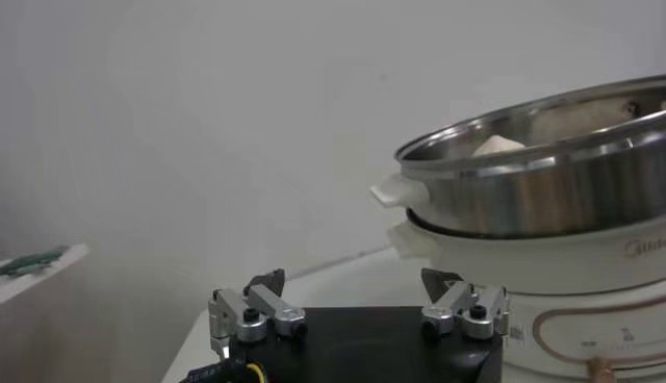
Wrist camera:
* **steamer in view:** Yes.
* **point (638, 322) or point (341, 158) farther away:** Point (341, 158).
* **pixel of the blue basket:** Can't see any blue basket.
